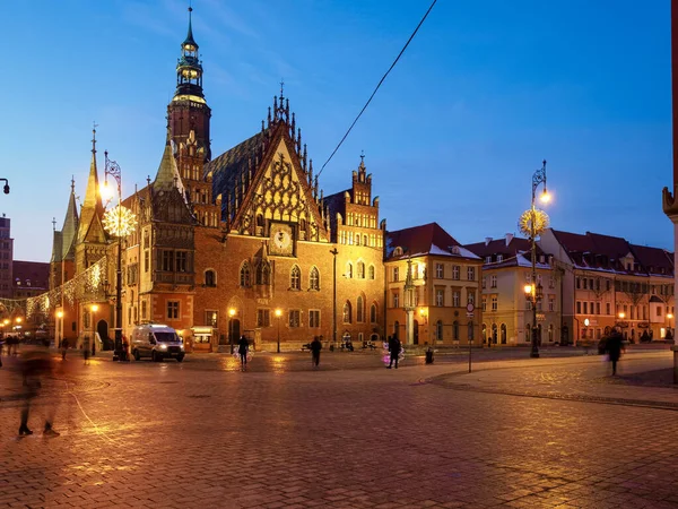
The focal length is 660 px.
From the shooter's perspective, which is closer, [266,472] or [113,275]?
[266,472]

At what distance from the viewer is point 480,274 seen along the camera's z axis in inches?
2810

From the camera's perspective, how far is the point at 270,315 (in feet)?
202

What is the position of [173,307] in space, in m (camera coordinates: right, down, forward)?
(-13.86, 4.40, 55.22)

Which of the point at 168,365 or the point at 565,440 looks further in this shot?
the point at 168,365

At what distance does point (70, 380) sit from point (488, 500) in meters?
19.9

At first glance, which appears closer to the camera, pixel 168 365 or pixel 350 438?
pixel 350 438

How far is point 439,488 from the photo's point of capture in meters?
7.52

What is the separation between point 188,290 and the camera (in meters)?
56.0

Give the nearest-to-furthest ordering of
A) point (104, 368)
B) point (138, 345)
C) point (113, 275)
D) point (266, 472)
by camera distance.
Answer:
point (266, 472), point (104, 368), point (138, 345), point (113, 275)

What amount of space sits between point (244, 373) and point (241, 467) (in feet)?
63.4

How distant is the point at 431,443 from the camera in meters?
10.3

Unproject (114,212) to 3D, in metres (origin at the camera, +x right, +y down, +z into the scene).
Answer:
(-13.85, -2.62, 40.72)

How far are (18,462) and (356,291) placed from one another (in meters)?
58.5

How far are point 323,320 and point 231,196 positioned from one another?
15113mm

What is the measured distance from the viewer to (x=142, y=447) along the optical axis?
33.2 ft

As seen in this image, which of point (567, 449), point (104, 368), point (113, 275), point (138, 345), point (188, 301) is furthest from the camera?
point (113, 275)

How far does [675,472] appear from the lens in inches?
327

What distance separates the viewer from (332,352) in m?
52.8

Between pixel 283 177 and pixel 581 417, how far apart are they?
173 feet

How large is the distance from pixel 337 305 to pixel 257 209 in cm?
1243

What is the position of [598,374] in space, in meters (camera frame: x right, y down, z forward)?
(9.87, 4.58, 25.11)

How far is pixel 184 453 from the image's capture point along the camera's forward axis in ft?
31.6
